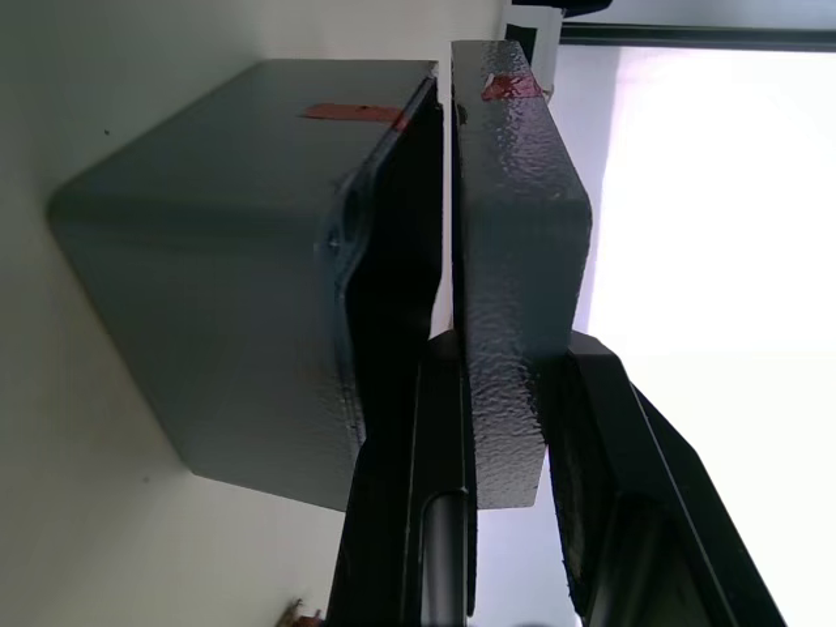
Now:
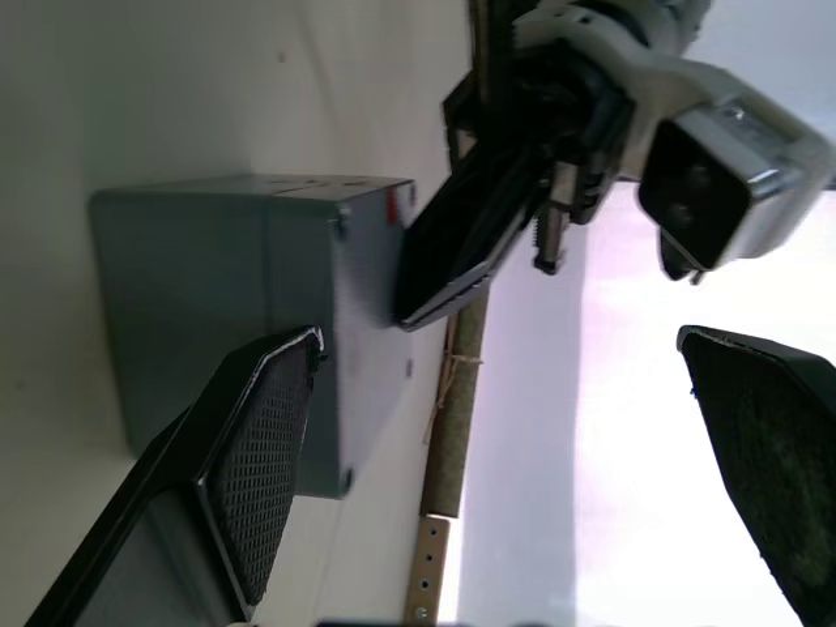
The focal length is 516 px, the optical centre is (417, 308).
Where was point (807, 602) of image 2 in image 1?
on the gripper
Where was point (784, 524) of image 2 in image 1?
on the gripper
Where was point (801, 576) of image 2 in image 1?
on the gripper
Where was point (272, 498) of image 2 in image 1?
on the gripper
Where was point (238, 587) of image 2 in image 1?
on the gripper
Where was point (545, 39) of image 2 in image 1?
out of view
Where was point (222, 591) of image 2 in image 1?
on the gripper
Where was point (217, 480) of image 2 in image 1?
on the gripper
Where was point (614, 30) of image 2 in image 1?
out of view
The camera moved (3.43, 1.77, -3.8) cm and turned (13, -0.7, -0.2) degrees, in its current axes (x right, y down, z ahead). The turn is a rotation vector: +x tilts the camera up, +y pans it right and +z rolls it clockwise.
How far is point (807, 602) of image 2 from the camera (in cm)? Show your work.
In image 1: it moves with the camera, so can't triangulate
Depth: about 6.8 cm
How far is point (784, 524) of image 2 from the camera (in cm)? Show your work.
In image 1: it moves with the camera, so can't triangulate
Depth: about 7.1 cm
